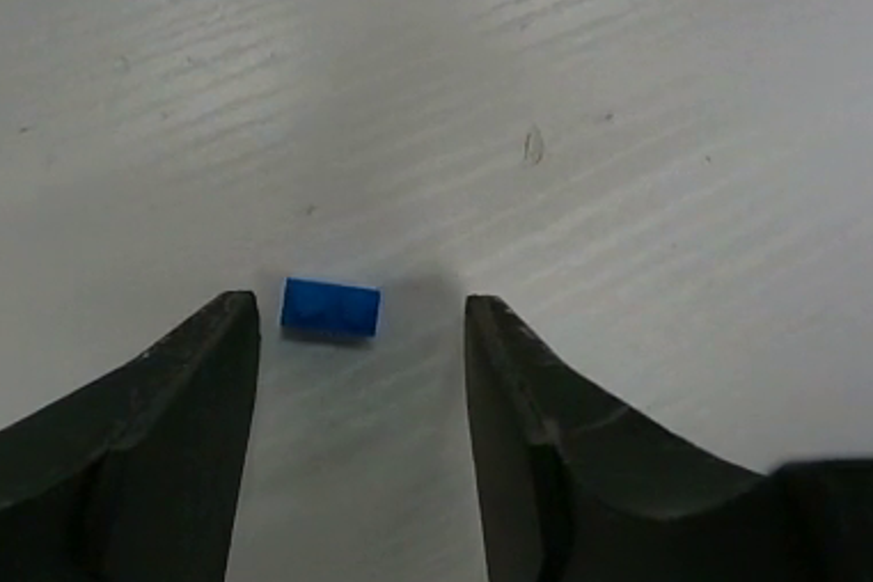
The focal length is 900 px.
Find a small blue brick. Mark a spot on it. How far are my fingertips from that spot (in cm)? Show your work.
Where the fingertips would meet: pixel (373, 314), depth ≈ 14.9 cm
Small blue brick: pixel (315, 305), depth ≈ 14.9 cm
Ahead = object depth - fingertip depth = 14.9 - 14.9 = 0.0 cm
Right of the fingertips ≈ -1.0 cm
Down from the fingertips ≈ -0.1 cm
Straight-line distance = sqrt(ahead^2 + right^2 + down^2) = sqrt(0.0^2 + (-1.0)^2 + (-0.1)^2) = 1.0 cm
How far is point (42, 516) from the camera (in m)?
0.06
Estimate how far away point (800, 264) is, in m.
0.17
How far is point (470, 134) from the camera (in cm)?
16.1
